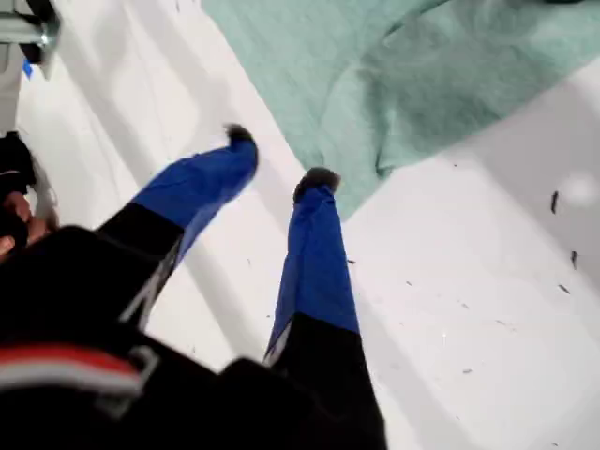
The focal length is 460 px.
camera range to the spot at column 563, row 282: 0.248 metres
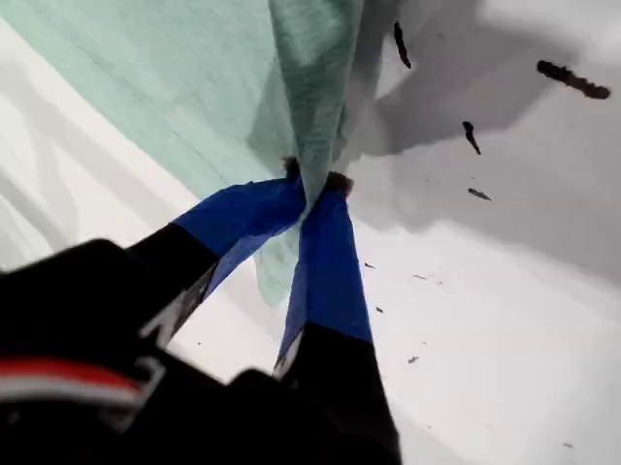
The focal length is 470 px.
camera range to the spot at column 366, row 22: 0.145 metres
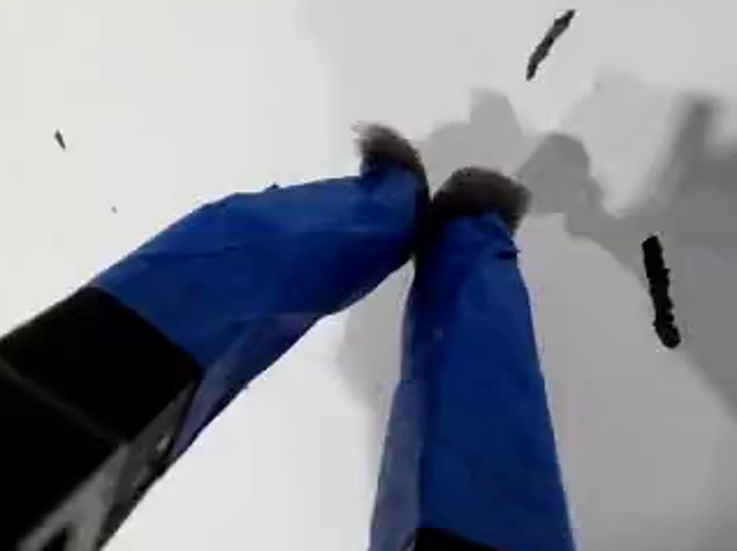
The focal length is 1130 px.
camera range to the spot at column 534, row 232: 0.186 metres
